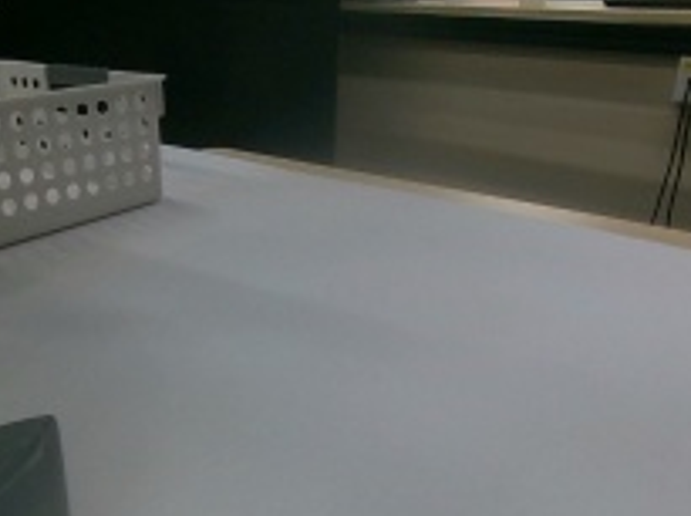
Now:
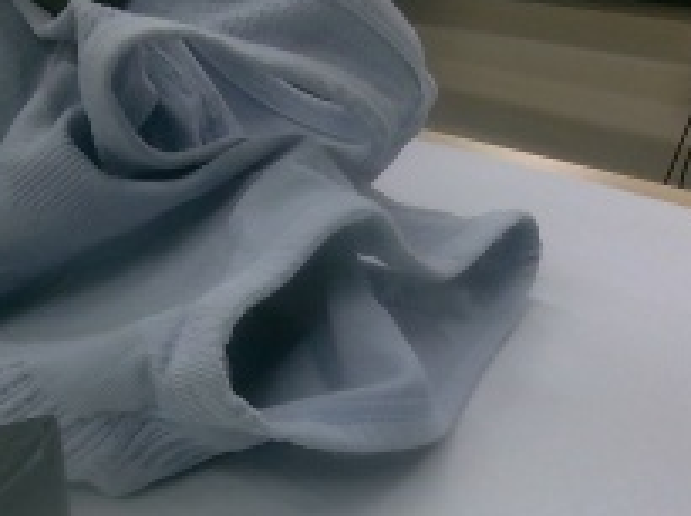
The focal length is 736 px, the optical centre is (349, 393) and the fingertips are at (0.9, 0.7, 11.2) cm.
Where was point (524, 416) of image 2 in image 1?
[506, 435]
